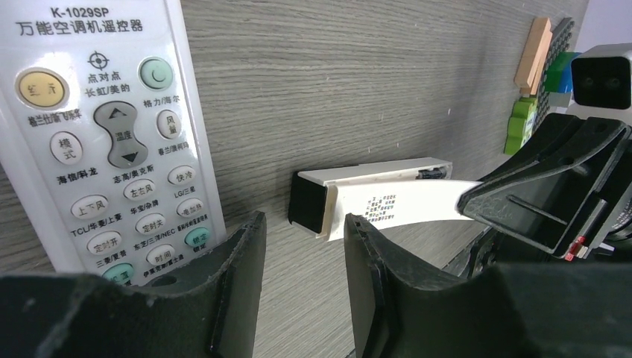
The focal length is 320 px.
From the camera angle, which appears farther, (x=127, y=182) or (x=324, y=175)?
(x=324, y=175)

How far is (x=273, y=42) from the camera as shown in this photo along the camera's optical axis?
5.31 inches

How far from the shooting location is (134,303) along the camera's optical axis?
3.9 centimetres

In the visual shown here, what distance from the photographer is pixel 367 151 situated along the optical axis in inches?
8.04

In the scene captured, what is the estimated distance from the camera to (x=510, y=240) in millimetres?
485

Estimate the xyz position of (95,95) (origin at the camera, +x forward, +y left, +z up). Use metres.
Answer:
(0.078, 0.054, 0.021)

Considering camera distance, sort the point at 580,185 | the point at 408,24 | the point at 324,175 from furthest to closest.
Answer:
the point at 580,185
the point at 408,24
the point at 324,175

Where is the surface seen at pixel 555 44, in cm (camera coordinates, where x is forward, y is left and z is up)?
(43.7, -32.9, 18.6)

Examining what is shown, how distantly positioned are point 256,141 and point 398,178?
9.6cm

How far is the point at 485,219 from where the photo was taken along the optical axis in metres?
0.225

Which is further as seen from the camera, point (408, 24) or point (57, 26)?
point (408, 24)

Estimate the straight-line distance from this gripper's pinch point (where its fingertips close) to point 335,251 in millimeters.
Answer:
68

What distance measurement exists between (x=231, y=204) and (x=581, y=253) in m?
0.244

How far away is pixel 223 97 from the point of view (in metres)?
0.125

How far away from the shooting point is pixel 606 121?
219 mm

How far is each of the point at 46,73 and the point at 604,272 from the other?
10.3 cm

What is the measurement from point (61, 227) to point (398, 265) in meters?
0.086

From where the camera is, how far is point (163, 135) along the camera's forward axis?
92mm

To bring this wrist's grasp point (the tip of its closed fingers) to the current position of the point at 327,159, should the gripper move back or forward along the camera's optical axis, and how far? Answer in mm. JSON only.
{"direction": "forward", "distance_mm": 31}

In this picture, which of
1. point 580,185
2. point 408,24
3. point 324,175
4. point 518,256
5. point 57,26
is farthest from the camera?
point 518,256

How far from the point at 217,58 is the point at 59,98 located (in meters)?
0.059

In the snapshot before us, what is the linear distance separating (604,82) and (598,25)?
1.655ft

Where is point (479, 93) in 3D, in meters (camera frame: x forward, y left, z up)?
(0.315, -0.161, 0.085)

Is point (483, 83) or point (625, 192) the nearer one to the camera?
point (625, 192)

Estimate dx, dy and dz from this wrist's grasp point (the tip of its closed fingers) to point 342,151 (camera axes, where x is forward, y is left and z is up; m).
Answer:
(0.038, -0.018, 0.035)

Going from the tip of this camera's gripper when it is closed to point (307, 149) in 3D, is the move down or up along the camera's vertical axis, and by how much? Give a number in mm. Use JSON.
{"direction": "up", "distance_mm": 34}

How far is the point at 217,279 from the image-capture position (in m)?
0.074
